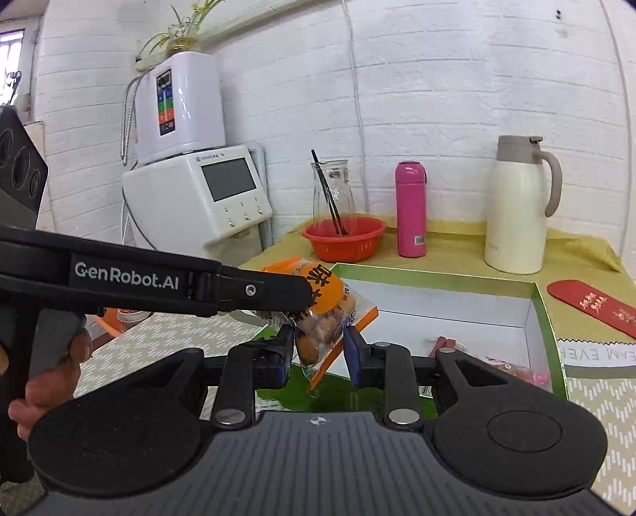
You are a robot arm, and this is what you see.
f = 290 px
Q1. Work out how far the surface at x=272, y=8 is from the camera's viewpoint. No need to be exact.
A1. ~58 cm.

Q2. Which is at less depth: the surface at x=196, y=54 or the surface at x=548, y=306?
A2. The surface at x=548, y=306.

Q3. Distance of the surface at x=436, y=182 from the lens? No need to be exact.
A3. ~62 cm.

